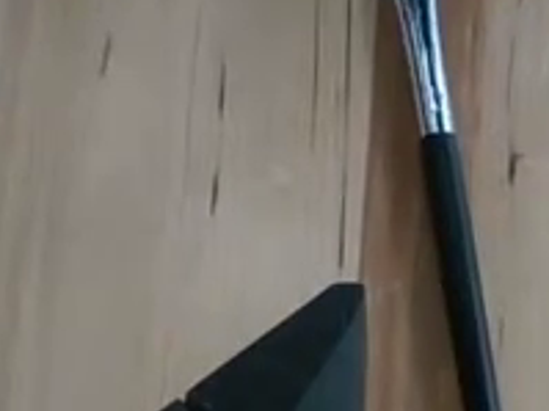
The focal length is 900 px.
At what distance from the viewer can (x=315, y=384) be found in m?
0.078

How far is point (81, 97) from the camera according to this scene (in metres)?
0.144

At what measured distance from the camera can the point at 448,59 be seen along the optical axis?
15.0 cm

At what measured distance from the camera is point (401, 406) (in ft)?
0.453

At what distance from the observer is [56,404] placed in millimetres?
135

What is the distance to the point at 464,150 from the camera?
0.482 feet

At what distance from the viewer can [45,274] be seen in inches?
5.46

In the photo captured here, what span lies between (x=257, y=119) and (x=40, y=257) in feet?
0.125

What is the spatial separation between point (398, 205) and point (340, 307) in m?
0.050

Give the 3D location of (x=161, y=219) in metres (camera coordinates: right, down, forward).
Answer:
(-0.016, 0.002, 0.141)

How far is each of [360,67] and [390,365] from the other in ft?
0.160

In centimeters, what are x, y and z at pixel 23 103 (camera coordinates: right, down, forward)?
(-3.7, -1.6, 14.3)

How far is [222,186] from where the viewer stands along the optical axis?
14.3 centimetres

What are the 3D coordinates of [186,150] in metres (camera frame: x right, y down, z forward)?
(-0.013, -0.009, 0.144)

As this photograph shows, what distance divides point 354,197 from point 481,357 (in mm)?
32

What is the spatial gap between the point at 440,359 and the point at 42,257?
0.061 m

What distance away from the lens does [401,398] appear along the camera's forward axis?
13.8cm
